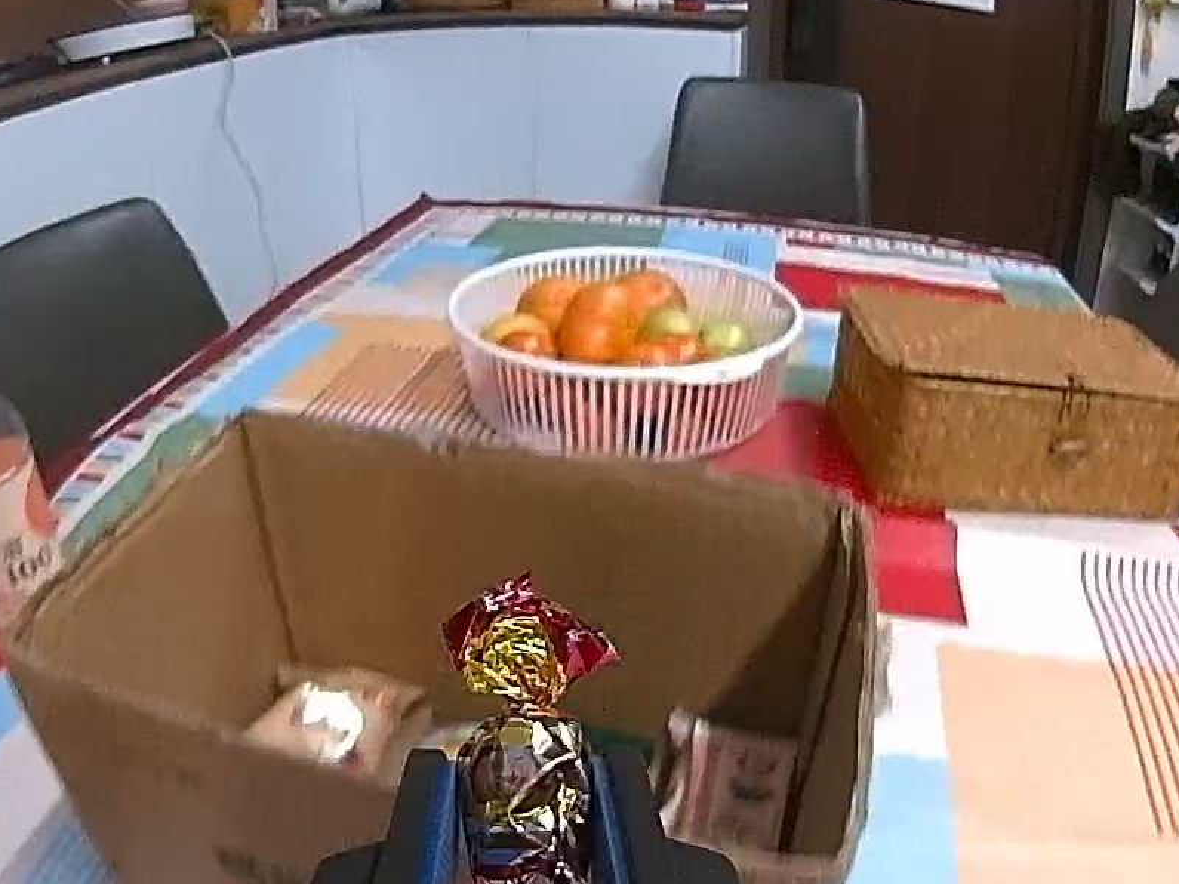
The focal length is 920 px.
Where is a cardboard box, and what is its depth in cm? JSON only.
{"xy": [305, 542], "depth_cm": 36.5}
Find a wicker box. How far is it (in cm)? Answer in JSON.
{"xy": [981, 409], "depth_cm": 50.4}
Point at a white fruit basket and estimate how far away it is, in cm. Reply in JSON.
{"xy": [701, 409], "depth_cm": 57.4}
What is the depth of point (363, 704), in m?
0.358
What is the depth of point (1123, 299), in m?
1.871
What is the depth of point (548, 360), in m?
0.592
